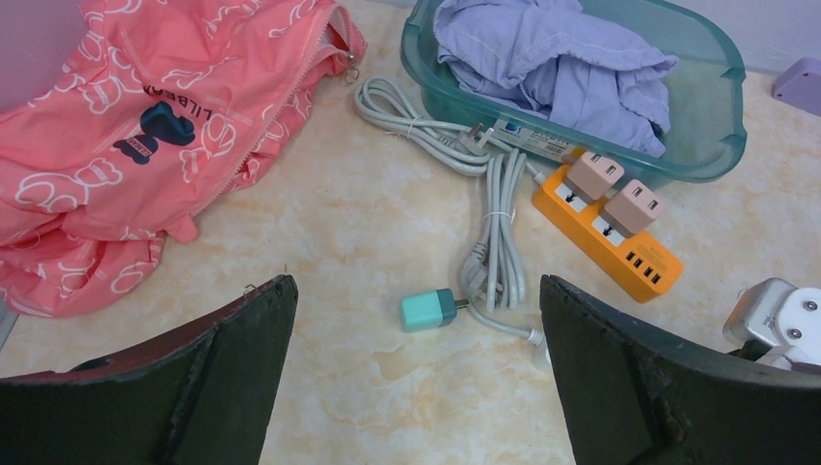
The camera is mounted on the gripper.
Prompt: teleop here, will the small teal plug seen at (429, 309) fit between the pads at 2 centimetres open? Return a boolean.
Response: false

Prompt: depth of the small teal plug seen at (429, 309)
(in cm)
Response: 35.3

